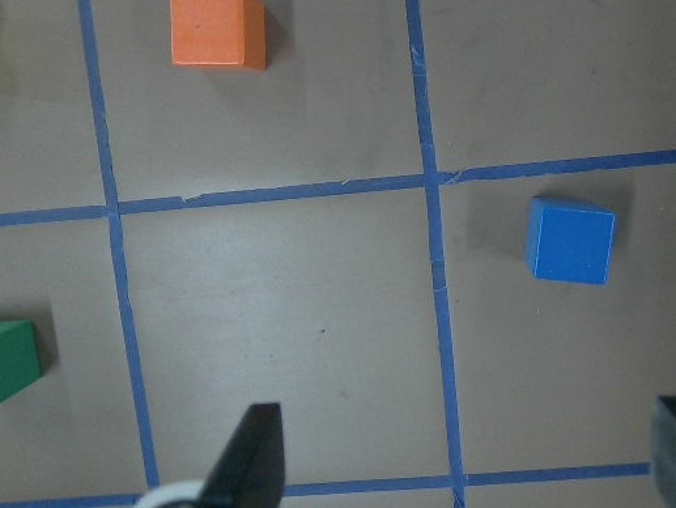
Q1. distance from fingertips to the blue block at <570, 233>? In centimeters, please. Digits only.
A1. 25.4

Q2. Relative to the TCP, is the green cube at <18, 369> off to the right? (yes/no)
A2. no

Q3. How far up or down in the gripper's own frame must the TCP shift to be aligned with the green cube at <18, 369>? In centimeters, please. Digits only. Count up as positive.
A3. -10.9

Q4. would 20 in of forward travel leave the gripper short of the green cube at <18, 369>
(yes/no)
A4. no

